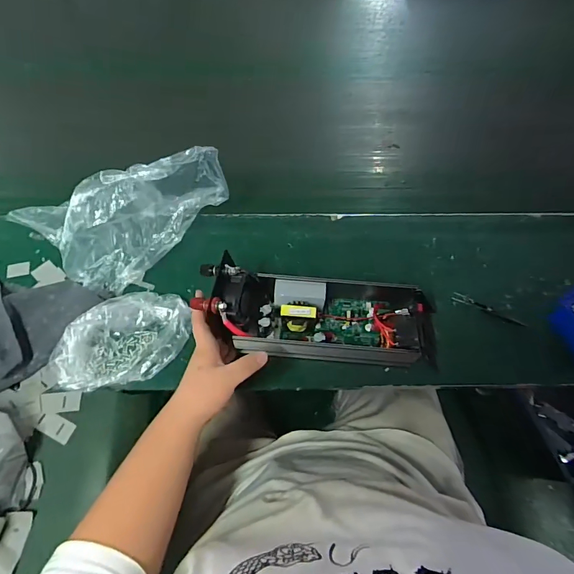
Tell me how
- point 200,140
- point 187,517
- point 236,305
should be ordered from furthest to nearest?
point 200,140 → point 187,517 → point 236,305

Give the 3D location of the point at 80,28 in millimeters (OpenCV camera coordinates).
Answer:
(-659, -823, 1233)

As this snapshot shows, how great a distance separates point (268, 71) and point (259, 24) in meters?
0.133

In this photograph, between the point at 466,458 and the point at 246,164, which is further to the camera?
the point at 246,164

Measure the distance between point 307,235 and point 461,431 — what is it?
3.021 feet

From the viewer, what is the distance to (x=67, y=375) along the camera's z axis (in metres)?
0.511

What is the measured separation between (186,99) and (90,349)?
1139 millimetres

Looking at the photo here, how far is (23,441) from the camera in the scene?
0.476 meters

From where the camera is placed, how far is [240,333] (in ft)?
1.578

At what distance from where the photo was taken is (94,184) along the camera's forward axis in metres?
0.537

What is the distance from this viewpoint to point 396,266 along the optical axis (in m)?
0.646

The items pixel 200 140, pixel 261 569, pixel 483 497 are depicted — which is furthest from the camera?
pixel 200 140

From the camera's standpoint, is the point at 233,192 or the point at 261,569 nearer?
the point at 261,569

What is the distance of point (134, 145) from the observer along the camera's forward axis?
4.823 ft

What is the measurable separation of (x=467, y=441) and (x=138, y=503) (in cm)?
109.3

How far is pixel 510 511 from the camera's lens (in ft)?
3.722

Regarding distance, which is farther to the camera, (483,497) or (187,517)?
(483,497)

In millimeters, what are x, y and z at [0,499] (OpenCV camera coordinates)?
(-331, 245, 447)

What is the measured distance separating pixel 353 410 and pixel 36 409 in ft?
1.477

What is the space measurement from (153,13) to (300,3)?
464 millimetres

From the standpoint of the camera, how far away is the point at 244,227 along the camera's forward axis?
619mm

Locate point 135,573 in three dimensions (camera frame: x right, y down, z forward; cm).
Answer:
(-14.2, 26.7, 36.0)

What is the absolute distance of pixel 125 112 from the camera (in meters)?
1.414
